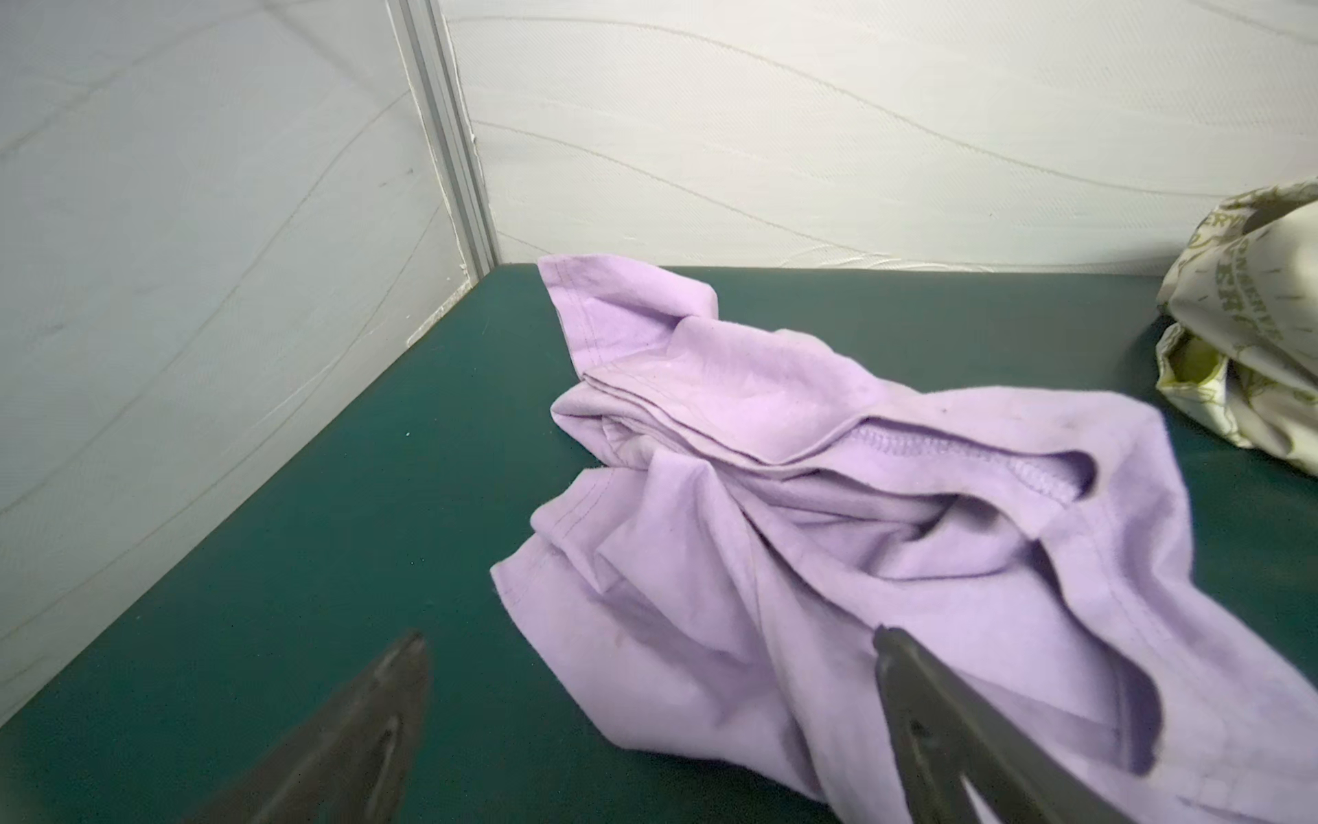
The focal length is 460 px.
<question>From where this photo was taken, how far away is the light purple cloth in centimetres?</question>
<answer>17.0 centimeters.</answer>
